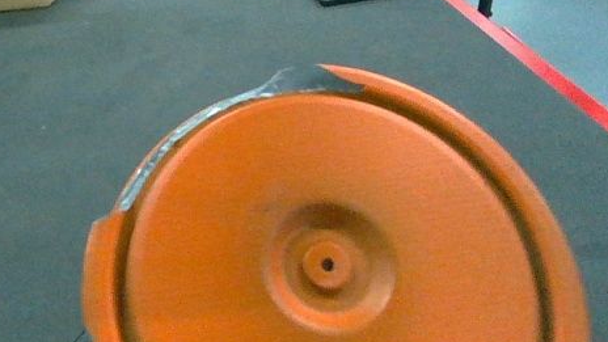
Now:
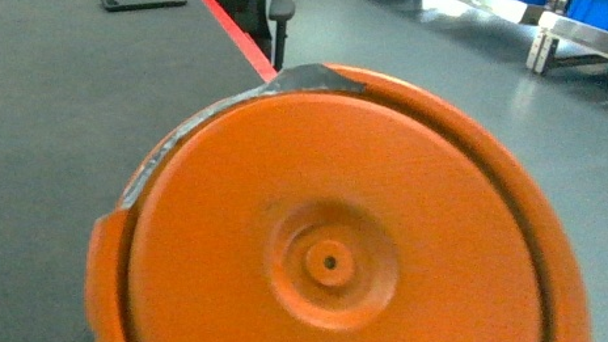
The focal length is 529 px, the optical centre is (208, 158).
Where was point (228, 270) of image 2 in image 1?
moved
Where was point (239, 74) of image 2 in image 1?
[518, 83]
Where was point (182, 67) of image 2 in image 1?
[442, 76]
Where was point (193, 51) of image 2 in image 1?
[446, 54]
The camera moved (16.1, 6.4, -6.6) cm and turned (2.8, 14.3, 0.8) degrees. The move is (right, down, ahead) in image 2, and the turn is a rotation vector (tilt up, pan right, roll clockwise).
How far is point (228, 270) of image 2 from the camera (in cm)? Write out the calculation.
Same point in image 1: it moved, so can't triangulate
Depth by eye ≈ 7.8 cm
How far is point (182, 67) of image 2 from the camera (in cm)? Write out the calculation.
Same point in image 1: (442, 76)
Lens distortion: small
Corrected for the turn = (442, 76) rotated by (-2.8, -14.3, -0.8) degrees = (295, 105)
Disparity in x = 295 - 182 = 113 px
Pixels from centre = 295 - 208 = 87 px
Depth = (focal length × move right - pixels from centre × move ahead) / disparity = (529 × 16.1 - 87 × (-6.6)) / 113 = (8516.9 - (-574.2)) / 113 = 9091.1 / 113 = 80.5 cm
